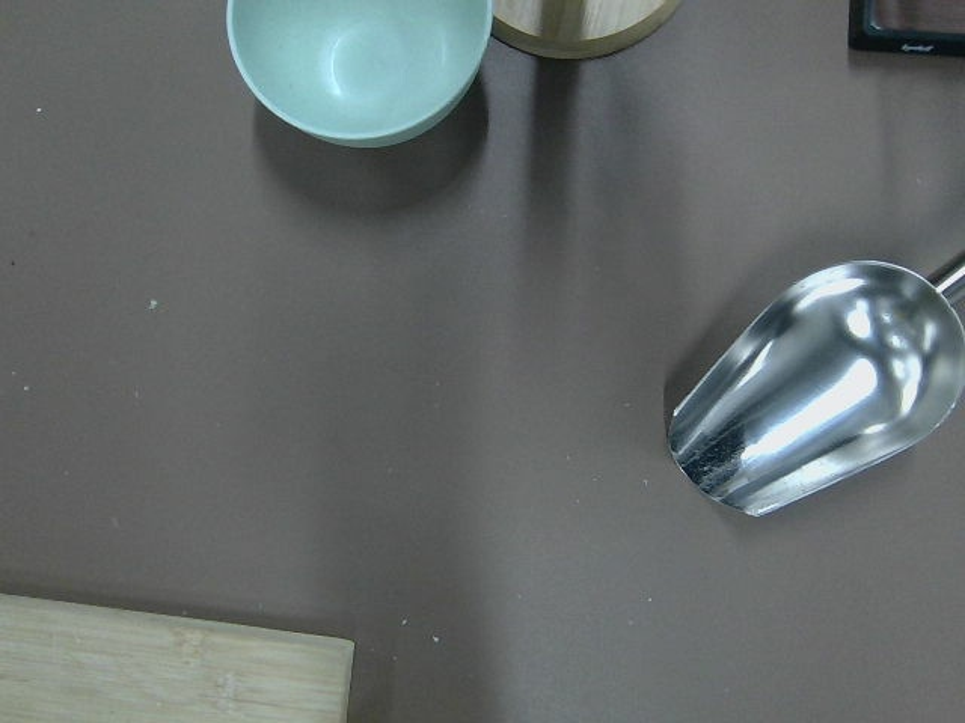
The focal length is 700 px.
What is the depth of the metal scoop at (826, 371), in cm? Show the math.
Physical span: about 9.7 cm
Edges: (787, 290), (871, 465)
Span in the image = sqrt((871 - 787)^2 + (465 - 290)^2) = 194 px
Distance from the camera = focal length * physical span / span in the image = 700 * 9.7 / 194 = 35.0 cm
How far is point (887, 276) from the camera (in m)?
0.344
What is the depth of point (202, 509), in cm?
39.2
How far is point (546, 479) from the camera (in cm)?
38.4
